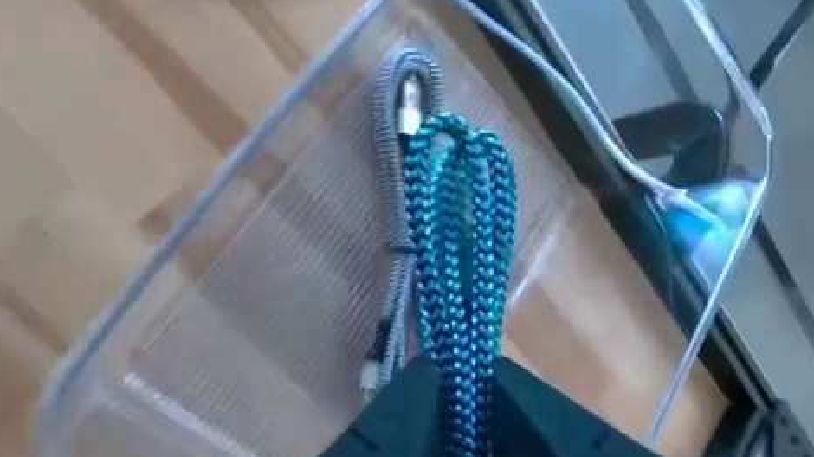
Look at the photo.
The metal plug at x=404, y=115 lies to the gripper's left.
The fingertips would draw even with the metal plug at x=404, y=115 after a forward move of 6.3 inches.
